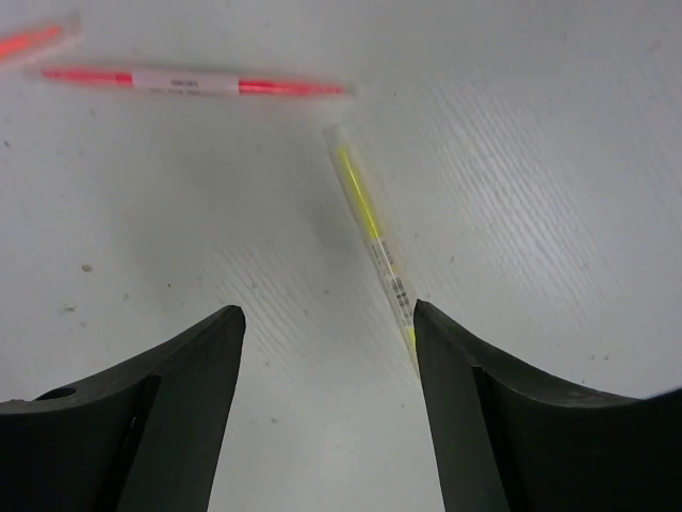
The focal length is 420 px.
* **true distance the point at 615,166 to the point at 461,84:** 0.082 m
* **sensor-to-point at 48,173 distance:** 0.211 m
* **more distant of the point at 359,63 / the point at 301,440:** the point at 301,440
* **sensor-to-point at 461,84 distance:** 0.190 m
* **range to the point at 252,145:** 0.202 m
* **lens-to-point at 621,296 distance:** 0.211 m
